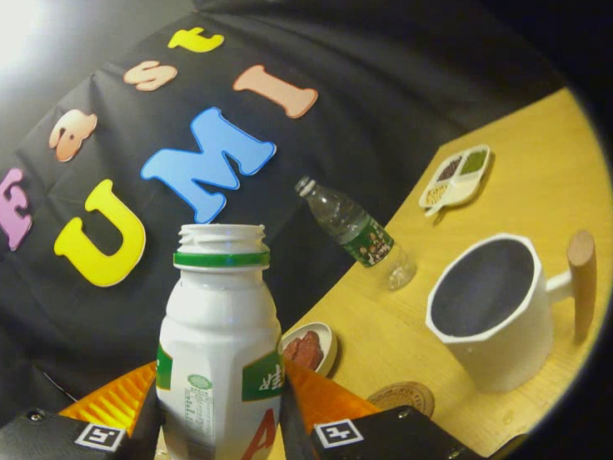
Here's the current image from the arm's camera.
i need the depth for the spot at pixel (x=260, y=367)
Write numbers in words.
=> Nine centimetres.
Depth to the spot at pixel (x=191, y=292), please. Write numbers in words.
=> Nine centimetres.
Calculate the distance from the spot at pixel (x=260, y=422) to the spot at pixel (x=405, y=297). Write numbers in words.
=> Twenty-seven centimetres.
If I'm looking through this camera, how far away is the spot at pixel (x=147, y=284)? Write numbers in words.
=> Sixty-seven centimetres.
